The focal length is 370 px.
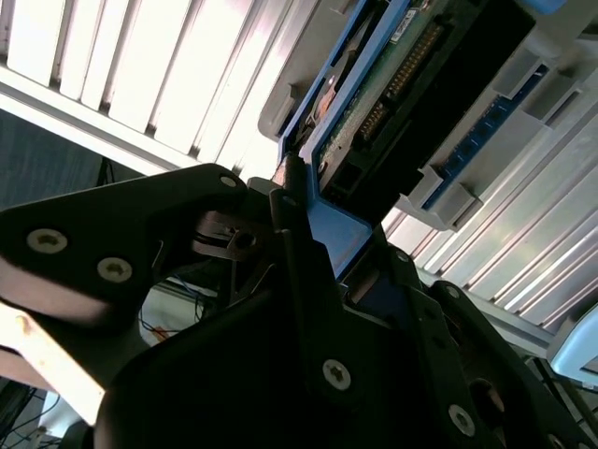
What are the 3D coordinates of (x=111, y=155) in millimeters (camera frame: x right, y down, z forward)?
(-165, -59, 325)

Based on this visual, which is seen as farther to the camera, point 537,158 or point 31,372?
point 537,158

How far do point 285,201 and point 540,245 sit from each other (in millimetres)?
365

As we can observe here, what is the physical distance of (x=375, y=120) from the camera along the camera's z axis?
0.12 metres

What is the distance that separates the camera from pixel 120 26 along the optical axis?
0.27 metres

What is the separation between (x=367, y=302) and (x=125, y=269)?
75 mm

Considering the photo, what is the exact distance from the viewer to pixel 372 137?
0.395 ft

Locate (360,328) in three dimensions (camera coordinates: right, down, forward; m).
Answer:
(0.014, 0.025, 0.085)

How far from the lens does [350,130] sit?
129 millimetres

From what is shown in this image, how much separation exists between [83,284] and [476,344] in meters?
0.10

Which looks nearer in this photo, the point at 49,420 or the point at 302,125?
the point at 302,125

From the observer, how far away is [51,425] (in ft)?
5.59

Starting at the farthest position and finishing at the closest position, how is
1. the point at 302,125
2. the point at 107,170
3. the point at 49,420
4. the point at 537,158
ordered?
the point at 49,420
the point at 107,170
the point at 537,158
the point at 302,125

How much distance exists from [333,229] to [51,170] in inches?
54.19

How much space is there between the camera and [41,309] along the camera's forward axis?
0.211ft

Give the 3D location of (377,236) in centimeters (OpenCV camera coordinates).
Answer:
(2.9, 0.5, 13.5)

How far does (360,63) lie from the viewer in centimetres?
14.5

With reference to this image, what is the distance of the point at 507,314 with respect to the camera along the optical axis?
0.43m

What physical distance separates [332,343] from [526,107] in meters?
0.31

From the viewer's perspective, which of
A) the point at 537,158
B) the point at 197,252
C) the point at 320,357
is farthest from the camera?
the point at 537,158

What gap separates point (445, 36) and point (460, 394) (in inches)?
3.67

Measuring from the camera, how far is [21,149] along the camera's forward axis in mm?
1178
